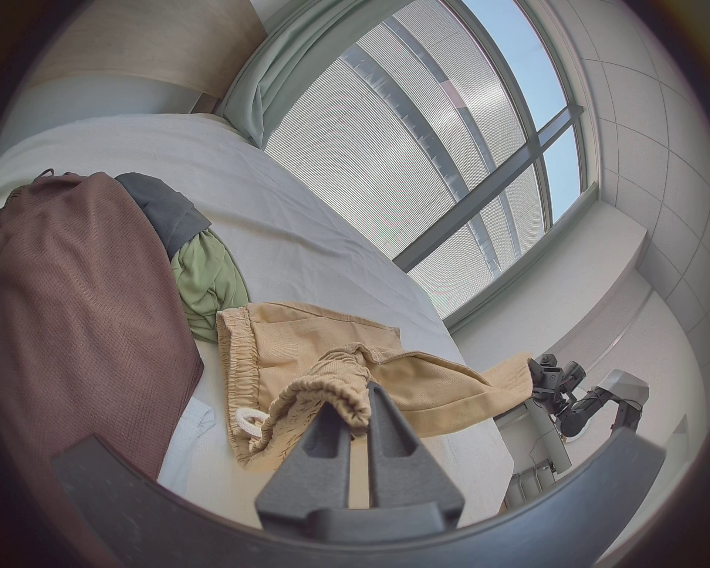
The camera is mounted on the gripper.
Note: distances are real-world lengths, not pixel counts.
A straight line from the spot at (295, 210) to the spot at (481, 178) would be 1.50 m long.
The depth of the spot at (523, 219) is 1.42 m.
The distance between the lens and the spot at (432, 240) is 1.41 m.
The spot at (432, 240) lies at a distance from the spot at (394, 289) of about 0.77 m.
